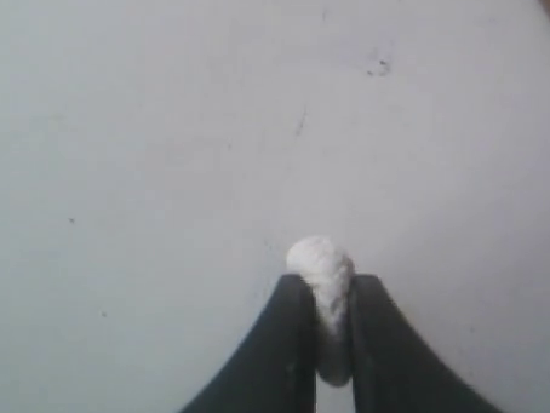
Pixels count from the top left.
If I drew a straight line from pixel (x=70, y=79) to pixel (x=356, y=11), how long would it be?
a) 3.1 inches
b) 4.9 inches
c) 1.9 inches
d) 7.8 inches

a

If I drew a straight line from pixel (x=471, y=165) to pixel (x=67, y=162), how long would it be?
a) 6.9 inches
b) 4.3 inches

b

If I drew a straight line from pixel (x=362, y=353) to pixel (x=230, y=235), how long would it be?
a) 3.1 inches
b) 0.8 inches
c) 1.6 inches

a

